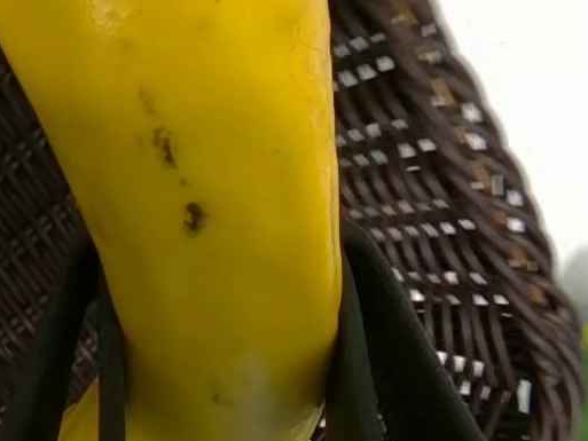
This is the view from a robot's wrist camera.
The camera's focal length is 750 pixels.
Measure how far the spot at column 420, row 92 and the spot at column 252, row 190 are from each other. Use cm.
I get 11.0 centimetres.
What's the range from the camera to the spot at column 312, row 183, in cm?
The spot at column 312, row 183 sits about 9.8 centimetres away.
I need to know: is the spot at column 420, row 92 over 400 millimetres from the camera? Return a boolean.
False
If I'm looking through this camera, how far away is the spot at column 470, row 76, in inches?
The spot at column 470, row 76 sits about 7.7 inches away.
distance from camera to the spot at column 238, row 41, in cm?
8.3 centimetres from the camera.
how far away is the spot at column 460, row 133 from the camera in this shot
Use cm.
19.7 centimetres from the camera.
